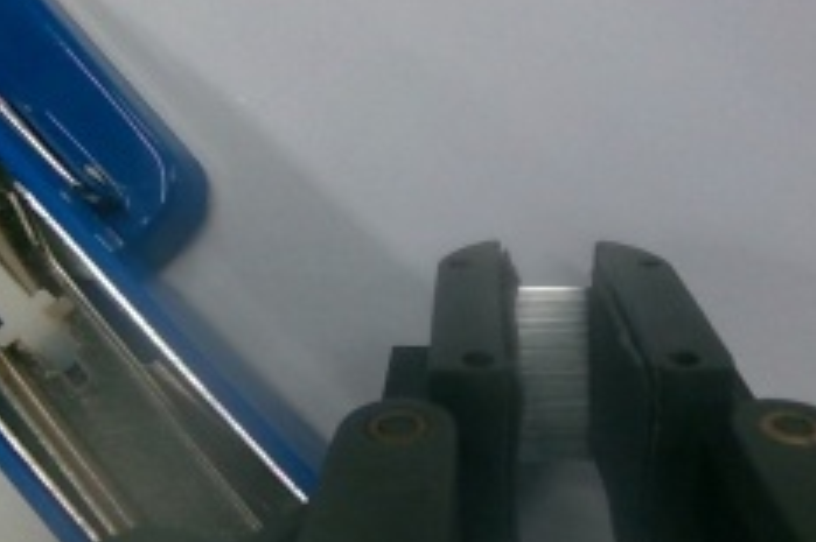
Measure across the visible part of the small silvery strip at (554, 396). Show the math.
True size ≈ 2.2 cm
Endpoints: (551, 287), (556, 458)
Apparent size = √((556 − 551)² + (458 − 287)²) = 171 px
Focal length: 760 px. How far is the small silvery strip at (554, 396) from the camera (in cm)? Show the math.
Distance = focal length × true size / apparent size = 760 × 2.2 / 171 = 9.8 cm
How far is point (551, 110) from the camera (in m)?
0.124
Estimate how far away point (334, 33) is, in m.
0.129
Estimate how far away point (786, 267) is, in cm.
11.8
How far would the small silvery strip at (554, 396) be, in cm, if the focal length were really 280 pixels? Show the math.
Distance = focal length × true size / apparent size = 280 × 2.2 / 171 = 3.6 cm
